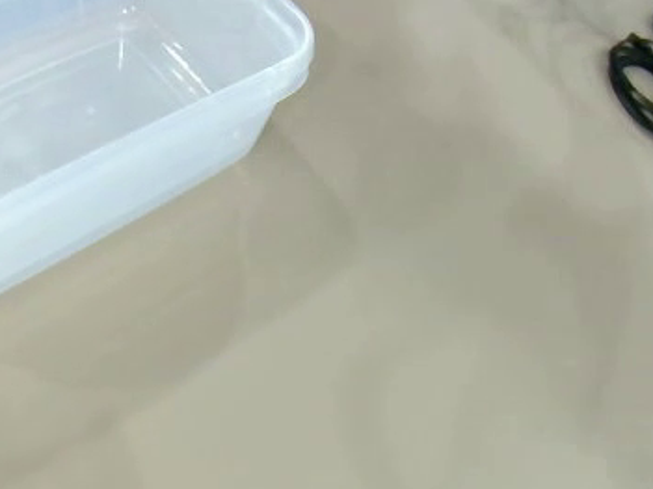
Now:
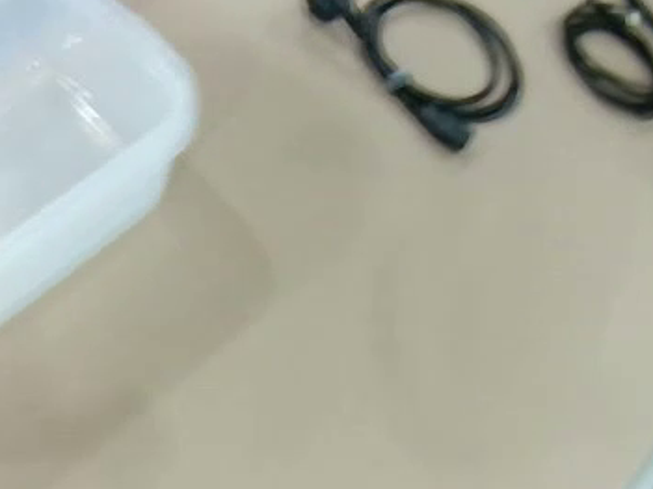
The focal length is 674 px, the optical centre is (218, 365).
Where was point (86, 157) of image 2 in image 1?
[173, 103]
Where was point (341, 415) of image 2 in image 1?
[413, 376]
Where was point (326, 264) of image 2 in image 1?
[401, 233]
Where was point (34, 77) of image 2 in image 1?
[124, 25]
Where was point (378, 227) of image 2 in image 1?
[448, 207]
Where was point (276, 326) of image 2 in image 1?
[353, 283]
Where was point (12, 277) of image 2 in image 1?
[110, 188]
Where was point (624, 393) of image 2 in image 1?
out of view
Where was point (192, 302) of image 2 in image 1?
[272, 251]
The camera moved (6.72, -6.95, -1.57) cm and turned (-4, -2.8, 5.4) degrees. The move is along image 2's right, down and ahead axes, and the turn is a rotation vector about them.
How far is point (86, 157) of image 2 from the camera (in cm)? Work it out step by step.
Same point in image 1: (173, 103)
Lens distortion: too large to triangulate
Depth by eye ≈ 47.2 cm
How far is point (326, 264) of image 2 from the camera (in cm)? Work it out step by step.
Same point in image 1: (401, 233)
Lens distortion: too large to triangulate
Depth by eye ≈ 46.9 cm
